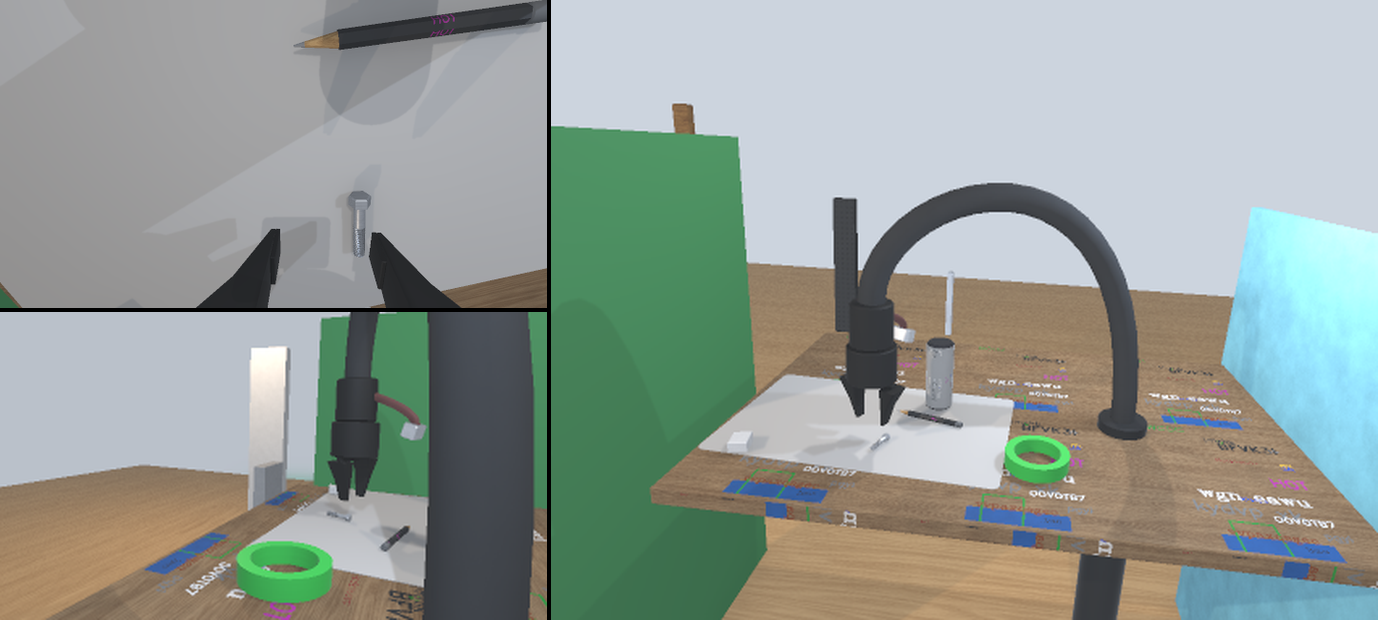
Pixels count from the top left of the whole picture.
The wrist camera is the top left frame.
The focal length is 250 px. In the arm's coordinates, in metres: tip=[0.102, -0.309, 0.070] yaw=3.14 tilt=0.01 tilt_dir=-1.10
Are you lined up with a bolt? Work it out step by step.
Bolt: pixel (359, 206)
Spot straight below the gripper: (322, 205)
Error right in the image ≈ 0.022 m
Error up in the image ≈ 0.008 m
Image right, in the arm's axes = (cos(yaw), sin(yaw)) = (cos(3.14), sin(3.14)) = (-1.000, 0.002)
Image up, in the arm's axes = (-sin(yaw), cos(yaw)) = (-0.002, -1.000)
Move = error right × image right + error up × image up = 0.022 × (-1.000, 0.002) + 0.008 × (-0.002, -1.000) = (-0.022, -0.008) m
Goal = tip + move = (0.102, -0.309) + (-0.022, -0.008) = (0.080, -0.317) m
Distance to move = √((-0.022)² + (-0.008)²) = 0.023 m
Lined up (within 0.02 m)? 0.023 ≥ 0.02, so no
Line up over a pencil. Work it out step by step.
Pencil: pixel (437, 26)
Spot straight below the gripper: (322, 205)
Error right in the image ≈ 0.052 m
Error up in the image ≈ 0.112 m
Image right, in the arm's axes = (cos(yaw), sin(yaw)) = (cos(3.14), sin(3.14)) = (-1.000, 0.002)
Image up, in the arm's axes = (-sin(yaw), cos(yaw)) = (-0.002, -1.000)
Move = error right × image right + error up × image up = 0.052 × (-1.000, 0.002) + 0.112 × (-0.002, -1.000) = (-0.052, -0.112) m
Goal = tip + move = (0.102, -0.309) + (-0.052, -0.112) = (0.050, -0.421) m
Distance to move = √((-0.052)² + (-0.112)²) = 0.123 m
Lined up to begin with (within 0.02 m)? 0.123 ≥ 0.02, so no
